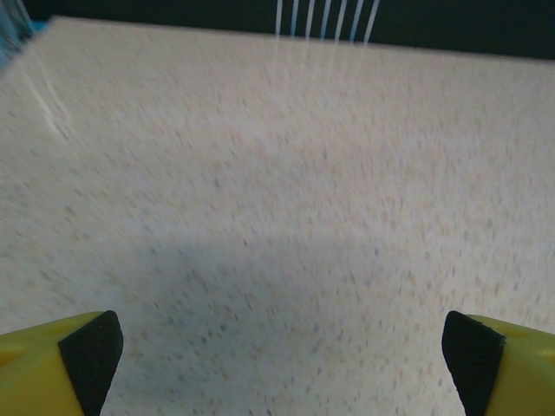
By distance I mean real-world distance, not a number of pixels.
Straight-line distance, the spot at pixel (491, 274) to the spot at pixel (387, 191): 9cm.
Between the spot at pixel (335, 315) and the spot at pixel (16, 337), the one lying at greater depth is the spot at pixel (335, 315).
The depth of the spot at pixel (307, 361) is 19cm.
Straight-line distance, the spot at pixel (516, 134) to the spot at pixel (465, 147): 7cm.
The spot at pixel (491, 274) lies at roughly 23cm from the camera.
